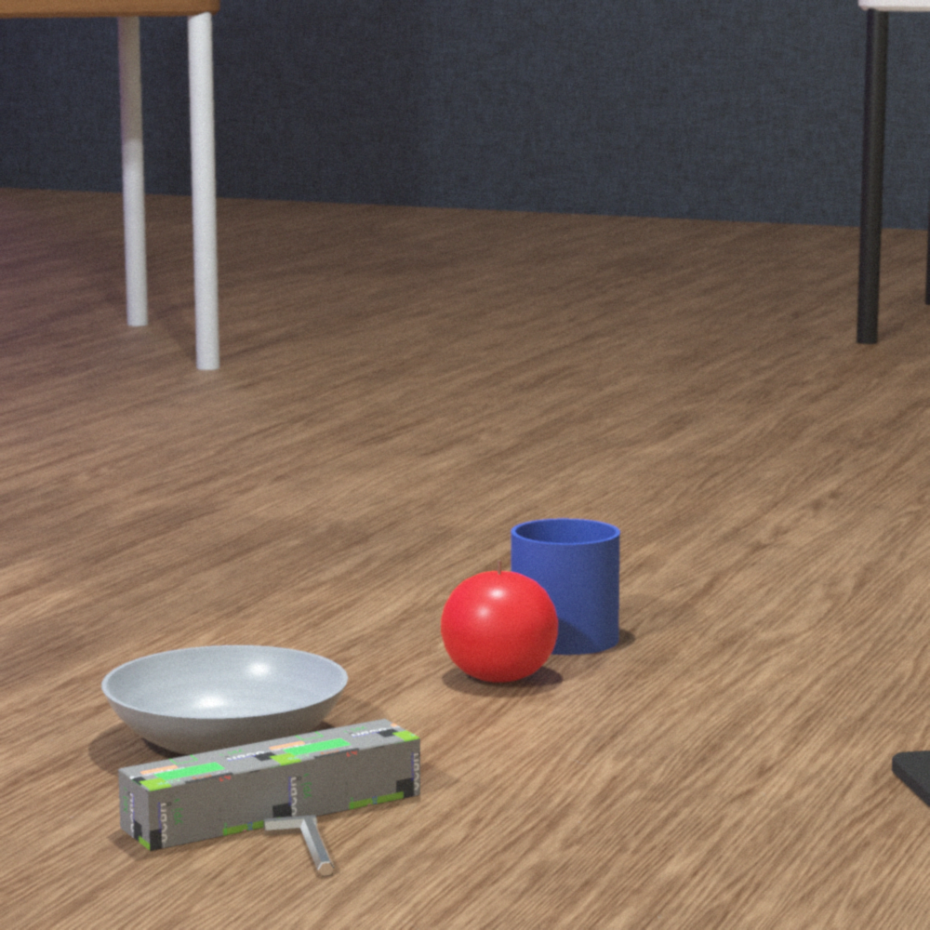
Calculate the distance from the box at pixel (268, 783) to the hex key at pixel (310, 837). 0.05 metres
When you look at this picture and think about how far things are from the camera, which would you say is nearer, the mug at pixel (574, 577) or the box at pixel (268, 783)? The box
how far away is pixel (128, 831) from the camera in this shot 1.40 metres
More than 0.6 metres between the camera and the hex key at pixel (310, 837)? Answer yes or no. Yes
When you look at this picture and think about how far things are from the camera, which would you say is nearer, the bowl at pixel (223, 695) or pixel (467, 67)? The bowl at pixel (223, 695)
